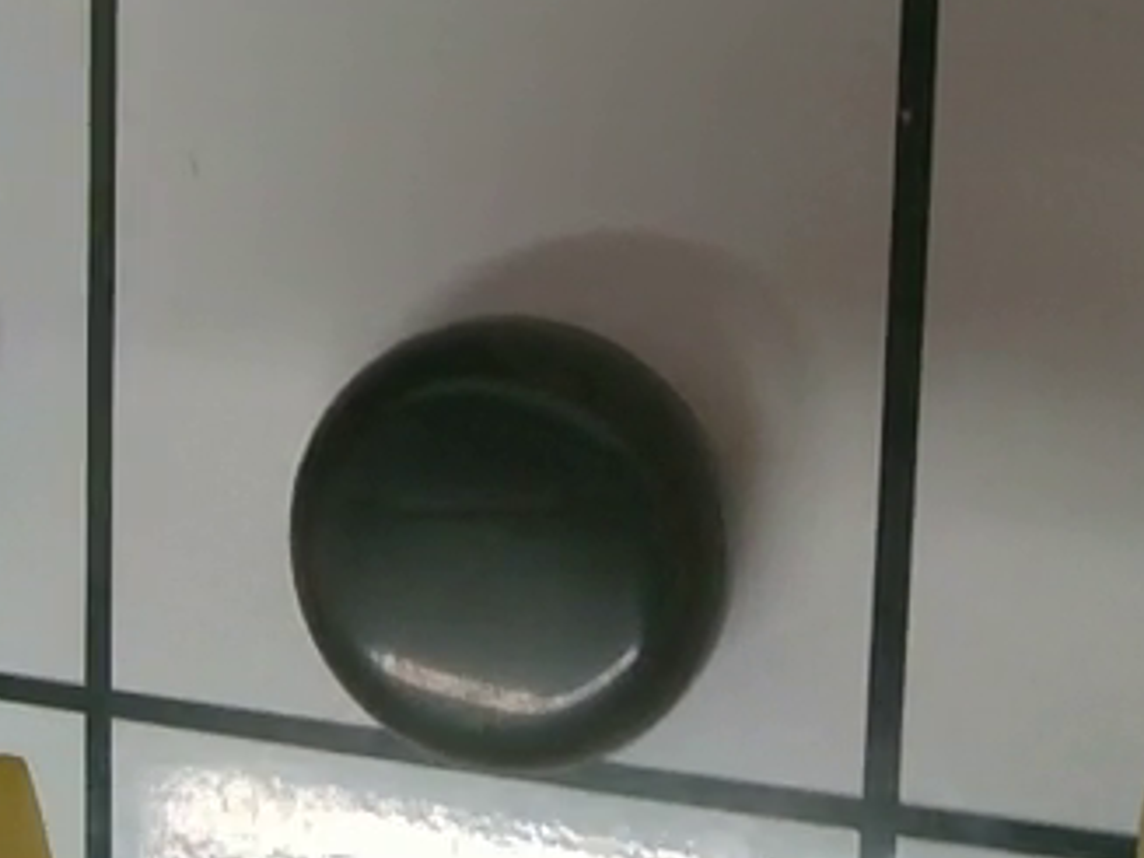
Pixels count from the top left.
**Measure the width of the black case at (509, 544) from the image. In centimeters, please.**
around 4.7 cm

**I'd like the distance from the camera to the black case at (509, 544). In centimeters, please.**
around 14.3 cm

